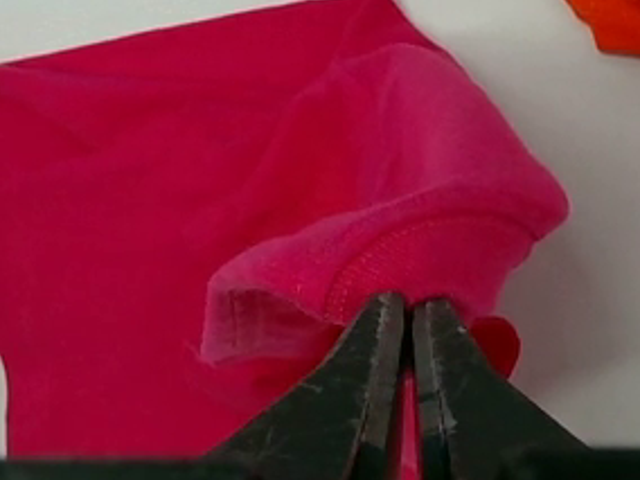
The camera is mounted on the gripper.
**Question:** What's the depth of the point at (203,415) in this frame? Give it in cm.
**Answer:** 44.5 centimeters

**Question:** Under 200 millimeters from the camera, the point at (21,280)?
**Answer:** no

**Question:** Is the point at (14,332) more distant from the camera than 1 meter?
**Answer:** no

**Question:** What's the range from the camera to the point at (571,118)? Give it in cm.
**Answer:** 42.2 centimeters

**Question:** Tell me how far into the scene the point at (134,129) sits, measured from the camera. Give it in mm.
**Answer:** 475 millimeters

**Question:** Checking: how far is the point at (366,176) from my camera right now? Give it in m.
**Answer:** 0.425 meters

